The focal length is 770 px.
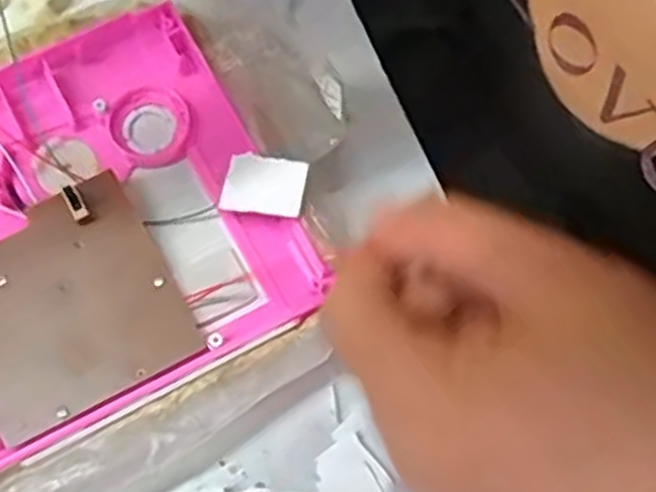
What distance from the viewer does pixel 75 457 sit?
0.801 feet

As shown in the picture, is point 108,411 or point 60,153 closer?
point 108,411

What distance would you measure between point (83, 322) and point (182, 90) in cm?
9.8

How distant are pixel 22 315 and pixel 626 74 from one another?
200 mm

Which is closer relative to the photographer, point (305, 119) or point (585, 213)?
point (305, 119)

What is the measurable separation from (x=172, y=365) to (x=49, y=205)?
73 mm

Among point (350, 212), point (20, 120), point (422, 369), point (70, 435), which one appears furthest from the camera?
point (350, 212)

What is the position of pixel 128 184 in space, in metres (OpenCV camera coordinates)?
(-0.074, -0.023, 0.282)

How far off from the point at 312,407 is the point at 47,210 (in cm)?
12.3

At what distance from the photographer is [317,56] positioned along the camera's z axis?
343mm

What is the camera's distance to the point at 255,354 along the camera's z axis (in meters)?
0.258

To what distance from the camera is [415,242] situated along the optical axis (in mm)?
218

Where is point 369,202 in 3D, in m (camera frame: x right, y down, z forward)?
(0.016, -0.018, 0.321)

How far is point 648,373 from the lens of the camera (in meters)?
0.189

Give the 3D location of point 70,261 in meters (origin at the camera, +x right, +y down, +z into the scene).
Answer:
(-0.091, 0.005, 0.263)

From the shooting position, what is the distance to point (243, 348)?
25.8 centimetres

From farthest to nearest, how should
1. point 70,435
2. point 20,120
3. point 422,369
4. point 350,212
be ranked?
1. point 350,212
2. point 20,120
3. point 70,435
4. point 422,369

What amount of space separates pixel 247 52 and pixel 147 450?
152 millimetres

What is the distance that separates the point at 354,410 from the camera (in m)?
0.294

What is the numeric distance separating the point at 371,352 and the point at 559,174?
6.50 inches

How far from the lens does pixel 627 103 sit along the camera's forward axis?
0.222 meters

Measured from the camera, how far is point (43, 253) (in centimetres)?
26.2

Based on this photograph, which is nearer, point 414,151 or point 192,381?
point 192,381
